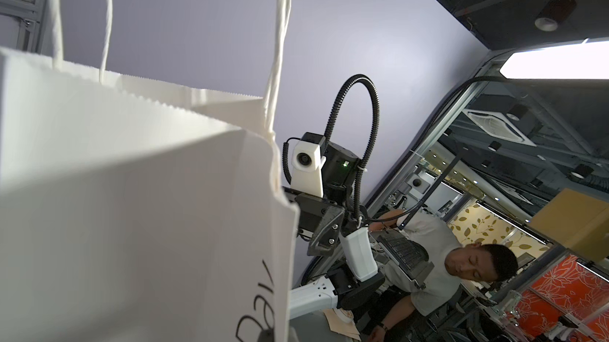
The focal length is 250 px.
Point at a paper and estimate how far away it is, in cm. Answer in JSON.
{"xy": [344, 328], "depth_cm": 96.1}
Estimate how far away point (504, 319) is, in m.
2.332
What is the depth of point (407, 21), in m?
0.626
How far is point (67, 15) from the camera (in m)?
0.605
